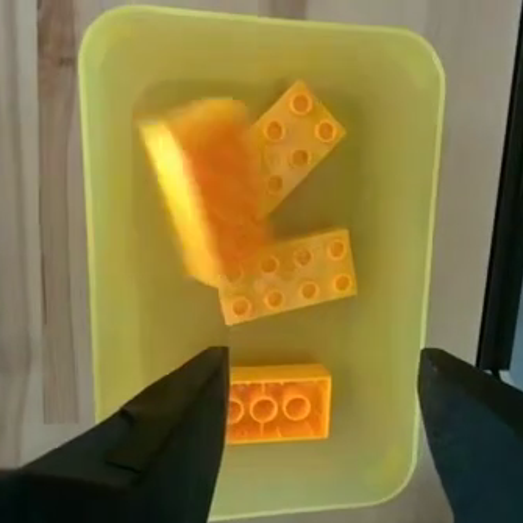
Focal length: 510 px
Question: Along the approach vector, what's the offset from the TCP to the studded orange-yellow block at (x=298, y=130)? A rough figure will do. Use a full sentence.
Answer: The axial distance from the jaws to the studded orange-yellow block at (x=298, y=130) is 13 cm.

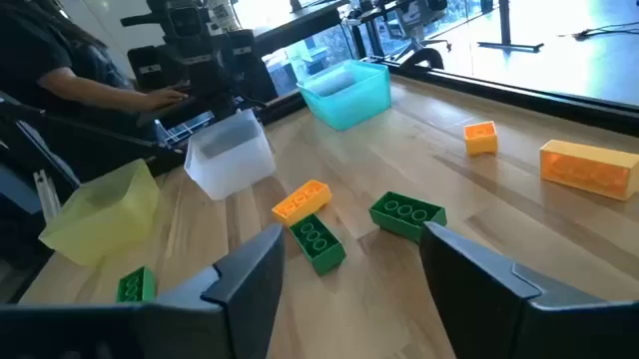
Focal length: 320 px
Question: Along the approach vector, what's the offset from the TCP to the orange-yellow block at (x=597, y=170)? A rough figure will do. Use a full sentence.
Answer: The axial distance from the jaws to the orange-yellow block at (x=597, y=170) is 15 cm.

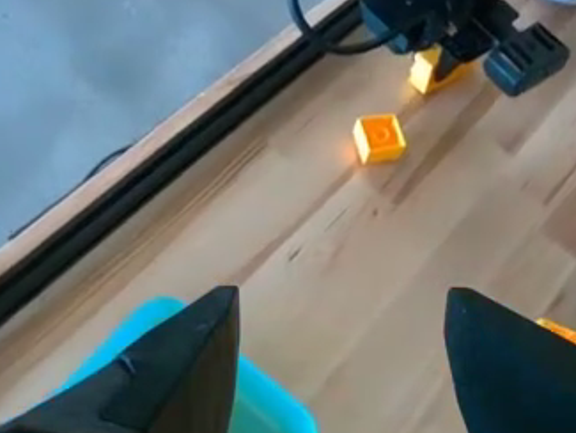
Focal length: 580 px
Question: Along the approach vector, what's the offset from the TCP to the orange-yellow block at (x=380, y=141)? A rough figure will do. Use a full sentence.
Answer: The axial distance from the jaws to the orange-yellow block at (x=380, y=141) is 36 cm.

